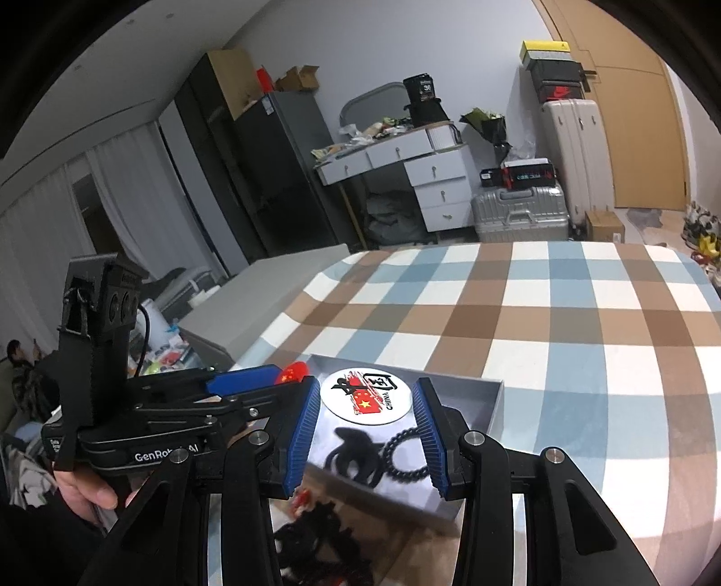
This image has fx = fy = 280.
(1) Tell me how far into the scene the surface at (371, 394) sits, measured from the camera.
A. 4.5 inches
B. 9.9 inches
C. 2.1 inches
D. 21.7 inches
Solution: A
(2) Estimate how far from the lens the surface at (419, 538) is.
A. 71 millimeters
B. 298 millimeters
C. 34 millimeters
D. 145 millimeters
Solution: D
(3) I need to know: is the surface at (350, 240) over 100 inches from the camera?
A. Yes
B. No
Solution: B
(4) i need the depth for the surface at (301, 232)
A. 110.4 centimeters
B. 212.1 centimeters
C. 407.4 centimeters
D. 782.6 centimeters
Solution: B
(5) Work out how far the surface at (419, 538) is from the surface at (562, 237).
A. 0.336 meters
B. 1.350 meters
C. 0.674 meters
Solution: B
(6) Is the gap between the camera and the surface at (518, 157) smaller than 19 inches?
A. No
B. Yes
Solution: A
